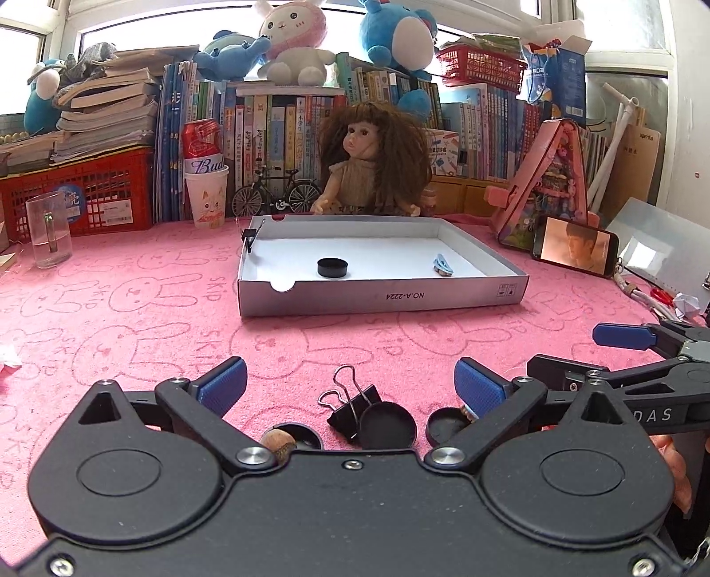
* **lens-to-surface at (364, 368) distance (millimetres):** 232
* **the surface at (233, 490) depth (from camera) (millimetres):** 48
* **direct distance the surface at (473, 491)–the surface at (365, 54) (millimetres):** 731
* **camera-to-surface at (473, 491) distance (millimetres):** 48
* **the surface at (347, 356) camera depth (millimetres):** 243
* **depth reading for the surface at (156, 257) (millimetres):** 389
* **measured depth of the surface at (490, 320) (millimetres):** 307
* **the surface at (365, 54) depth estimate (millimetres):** 575
